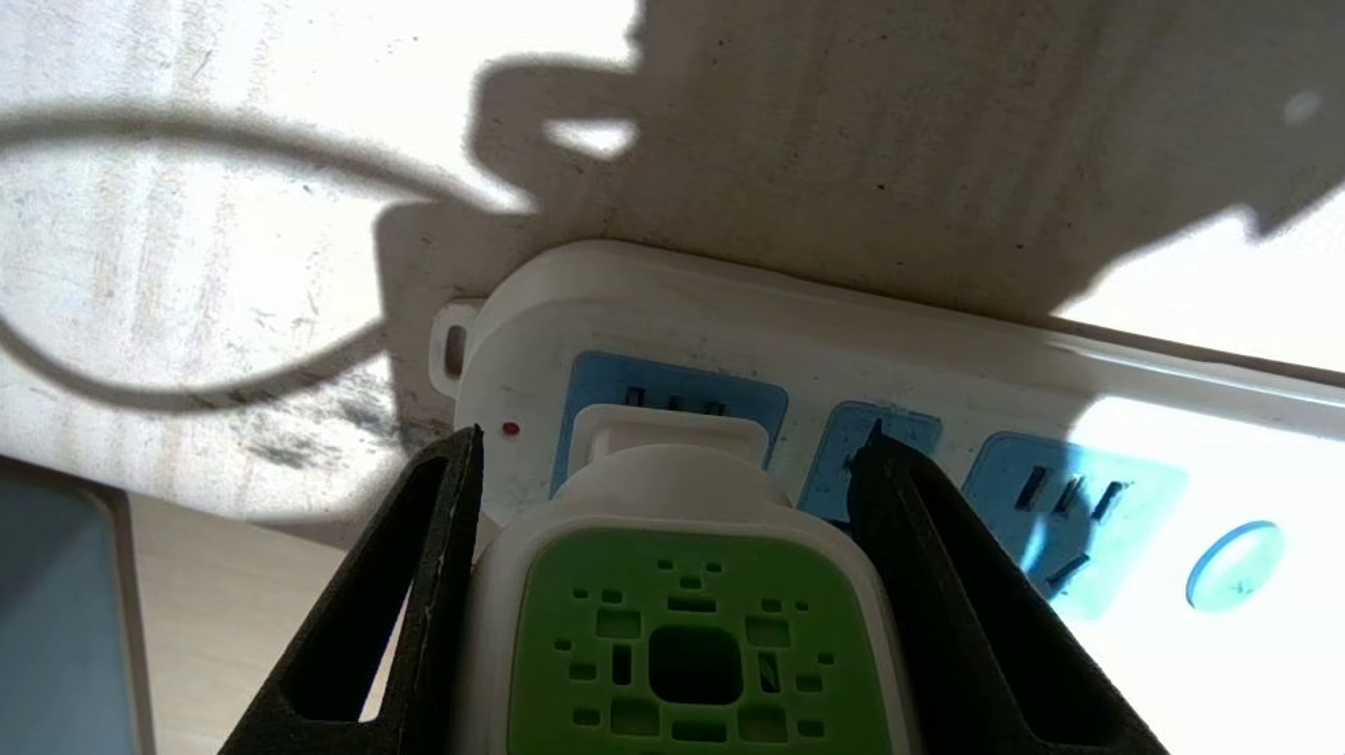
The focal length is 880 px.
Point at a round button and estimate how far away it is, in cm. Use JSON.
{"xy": [1234, 585], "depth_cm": 15.9}
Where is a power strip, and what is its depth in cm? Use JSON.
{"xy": [1080, 385], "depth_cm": 14.5}
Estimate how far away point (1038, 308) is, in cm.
15.6
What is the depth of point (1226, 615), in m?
0.161
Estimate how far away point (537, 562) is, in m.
0.092
